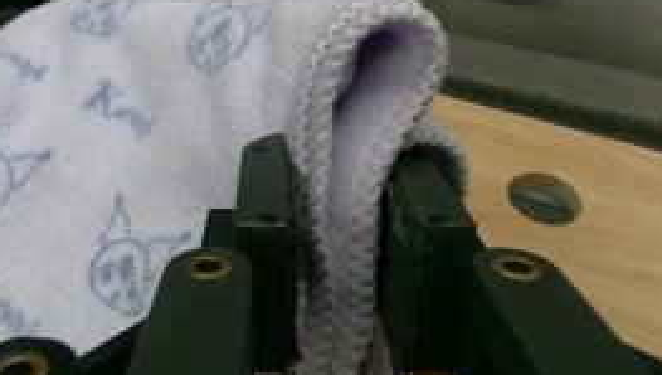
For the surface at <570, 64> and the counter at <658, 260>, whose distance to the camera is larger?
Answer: The surface at <570, 64>.
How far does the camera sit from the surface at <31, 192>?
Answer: Approximately 13.0 centimeters.
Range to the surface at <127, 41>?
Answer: Approximately 15.2 centimeters.
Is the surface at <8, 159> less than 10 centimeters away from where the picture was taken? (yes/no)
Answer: No.
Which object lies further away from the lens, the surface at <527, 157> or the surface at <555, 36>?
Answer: The surface at <555, 36>.
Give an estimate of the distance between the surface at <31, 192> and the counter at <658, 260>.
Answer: Approximately 37.2 centimeters.
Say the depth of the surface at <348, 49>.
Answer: Approximately 8.4 centimeters.
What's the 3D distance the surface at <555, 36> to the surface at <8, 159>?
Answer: Approximately 166.7 centimeters.
